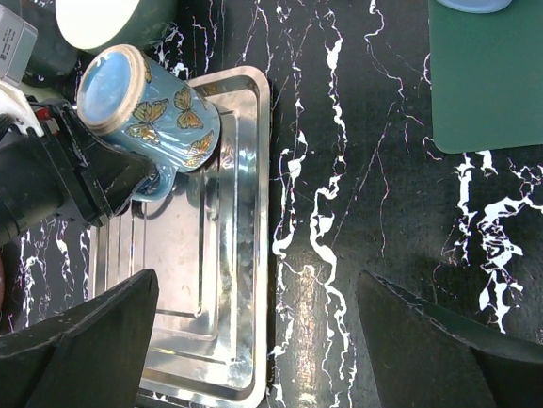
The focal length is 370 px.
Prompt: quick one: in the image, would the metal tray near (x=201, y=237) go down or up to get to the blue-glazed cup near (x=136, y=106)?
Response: up

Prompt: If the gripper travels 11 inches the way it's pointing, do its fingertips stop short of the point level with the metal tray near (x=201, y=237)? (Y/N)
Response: N

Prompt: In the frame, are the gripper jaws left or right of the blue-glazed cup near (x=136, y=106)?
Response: right

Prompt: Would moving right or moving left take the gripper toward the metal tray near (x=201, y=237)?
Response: left

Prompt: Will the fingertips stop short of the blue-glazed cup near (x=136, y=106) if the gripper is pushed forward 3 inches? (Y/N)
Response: Y

